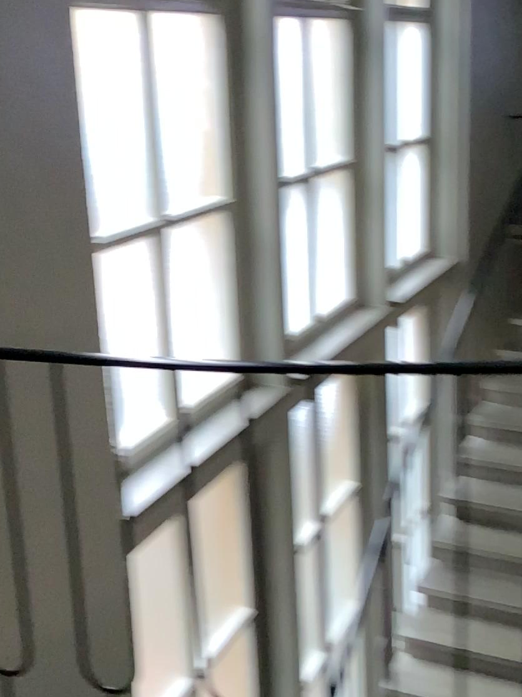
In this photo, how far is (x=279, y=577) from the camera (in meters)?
4.97

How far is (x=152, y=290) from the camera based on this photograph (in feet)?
13.0

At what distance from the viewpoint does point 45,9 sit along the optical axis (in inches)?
109

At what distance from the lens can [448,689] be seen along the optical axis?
2.16m

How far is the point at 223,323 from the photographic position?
4572 mm

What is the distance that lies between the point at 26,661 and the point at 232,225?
2.28 metres

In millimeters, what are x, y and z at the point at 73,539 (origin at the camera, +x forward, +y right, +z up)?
(3044, -578, -588)

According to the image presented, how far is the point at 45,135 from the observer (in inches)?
110

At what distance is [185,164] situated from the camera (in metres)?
4.15

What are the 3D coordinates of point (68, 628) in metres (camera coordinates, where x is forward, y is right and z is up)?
(3.10, -0.60, -0.87)

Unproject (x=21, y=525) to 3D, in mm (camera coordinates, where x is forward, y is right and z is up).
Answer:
(2802, -681, -504)

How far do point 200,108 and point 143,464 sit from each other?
155 centimetres

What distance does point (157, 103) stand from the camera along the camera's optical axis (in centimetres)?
384

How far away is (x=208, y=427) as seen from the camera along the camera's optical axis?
13.6 feet
